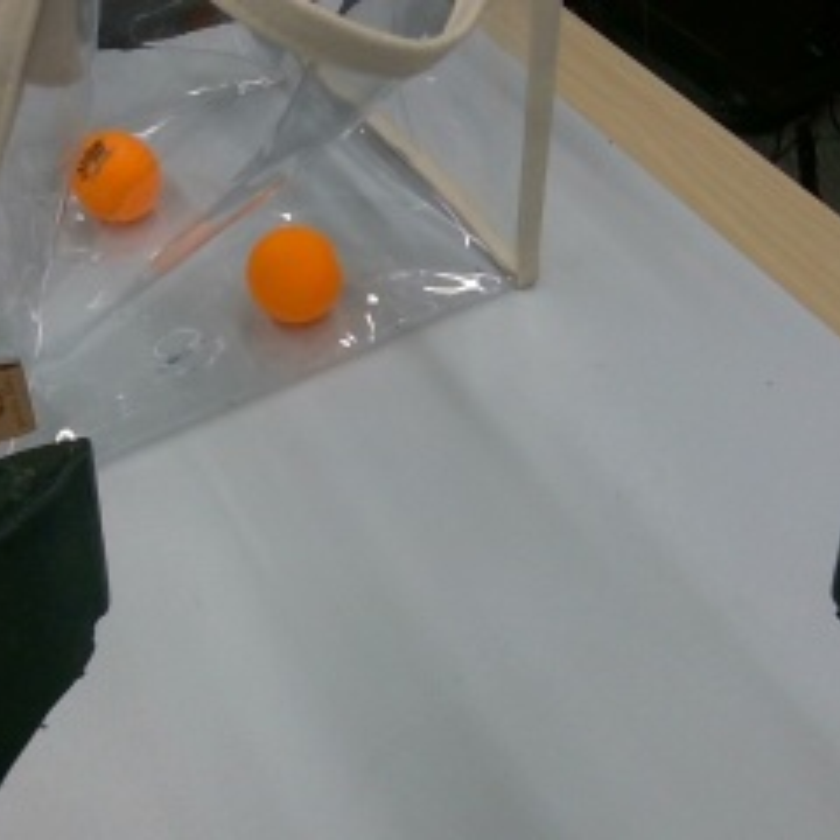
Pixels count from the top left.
**Question:** Which half of the photo could be discarded by mistake without losing the part of the bag @ <187, 190>, right or left?
**Answer:** right

**Question:** To slide the bag @ <187, 190> to the nearest side edge of the photo, which way should it move, right or left?
**Answer:** left

